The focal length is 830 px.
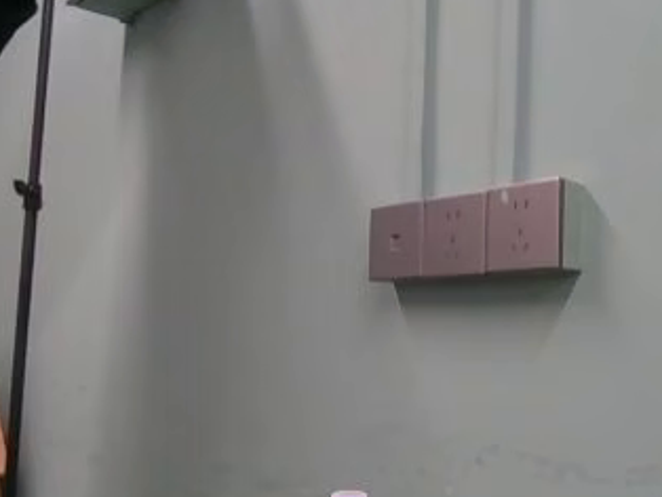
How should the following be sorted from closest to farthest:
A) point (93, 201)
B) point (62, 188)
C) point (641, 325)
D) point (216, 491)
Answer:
point (641, 325) < point (216, 491) < point (93, 201) < point (62, 188)

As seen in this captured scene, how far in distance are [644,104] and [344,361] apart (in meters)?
0.471

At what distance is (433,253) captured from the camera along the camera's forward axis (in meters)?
0.899

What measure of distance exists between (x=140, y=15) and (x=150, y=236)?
0.448 m

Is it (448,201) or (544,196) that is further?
(448,201)

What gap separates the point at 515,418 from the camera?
84.0 cm

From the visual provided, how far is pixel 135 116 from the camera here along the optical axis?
158.3 centimetres

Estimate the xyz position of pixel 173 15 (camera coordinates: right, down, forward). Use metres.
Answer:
(-0.283, -0.415, 1.506)

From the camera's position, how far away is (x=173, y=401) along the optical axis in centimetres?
137.3

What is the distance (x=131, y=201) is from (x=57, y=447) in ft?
1.905

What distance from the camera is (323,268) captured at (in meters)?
1.103

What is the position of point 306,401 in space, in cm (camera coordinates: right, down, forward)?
(-3.3, 20.5, 110.1)

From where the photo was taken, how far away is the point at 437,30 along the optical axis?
98.5 cm

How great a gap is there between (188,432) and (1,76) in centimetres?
138.9

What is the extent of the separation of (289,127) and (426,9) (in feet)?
0.907

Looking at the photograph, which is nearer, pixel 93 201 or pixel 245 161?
pixel 245 161

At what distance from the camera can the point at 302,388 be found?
43.60 inches

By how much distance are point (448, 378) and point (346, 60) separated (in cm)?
44.9

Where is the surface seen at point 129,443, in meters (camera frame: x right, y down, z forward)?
(-0.368, 0.357, 1.482)

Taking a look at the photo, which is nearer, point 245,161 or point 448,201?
point 448,201

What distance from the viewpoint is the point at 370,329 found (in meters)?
1.020

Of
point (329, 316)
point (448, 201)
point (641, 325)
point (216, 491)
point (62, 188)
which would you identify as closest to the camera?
point (641, 325)

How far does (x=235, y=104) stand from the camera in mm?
1315
